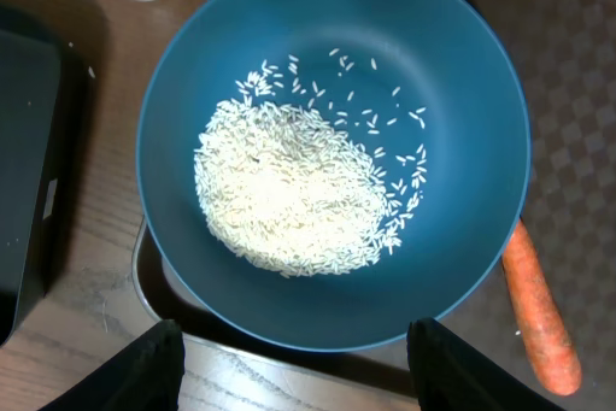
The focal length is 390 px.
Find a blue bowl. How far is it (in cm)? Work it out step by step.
Location: (408, 24)
Edges: (138, 167), (528, 167)
Span in pixels = 528 − 138 = 390 px
Physical span ≈ 20.0 cm
Distance = focal length × physical span / span in pixels = 390 × 20.0 / 390 = 20.0 cm
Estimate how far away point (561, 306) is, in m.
0.273
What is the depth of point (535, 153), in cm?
25.3
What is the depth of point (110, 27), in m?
0.228
